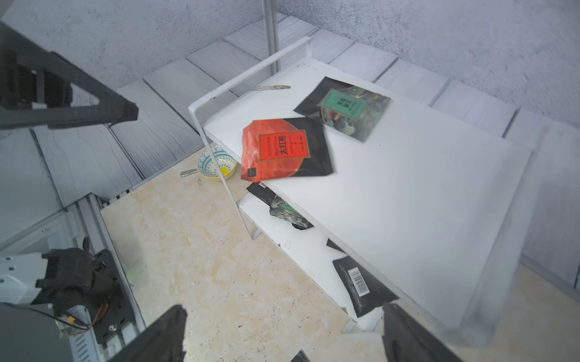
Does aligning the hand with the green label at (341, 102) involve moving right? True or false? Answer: True
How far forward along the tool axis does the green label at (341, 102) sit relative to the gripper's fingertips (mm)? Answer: 197
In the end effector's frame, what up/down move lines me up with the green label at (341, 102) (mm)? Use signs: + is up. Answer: 69
